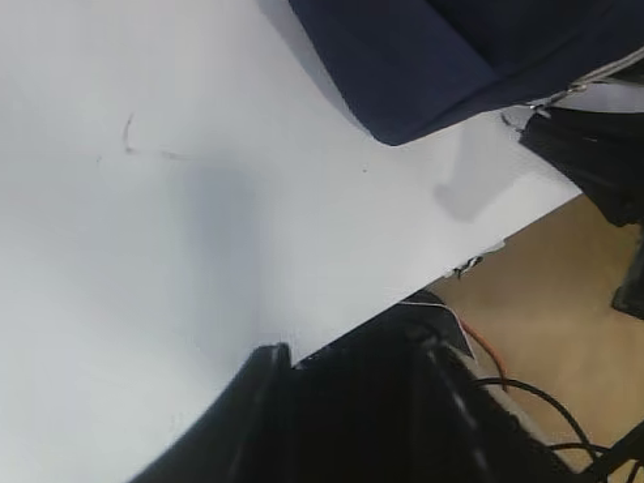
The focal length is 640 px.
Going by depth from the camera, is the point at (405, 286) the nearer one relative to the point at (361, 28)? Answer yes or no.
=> no
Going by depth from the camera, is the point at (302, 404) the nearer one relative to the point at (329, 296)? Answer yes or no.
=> no
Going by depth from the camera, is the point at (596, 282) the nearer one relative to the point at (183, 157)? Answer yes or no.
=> no
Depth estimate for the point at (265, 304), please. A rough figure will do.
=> 0.37 m
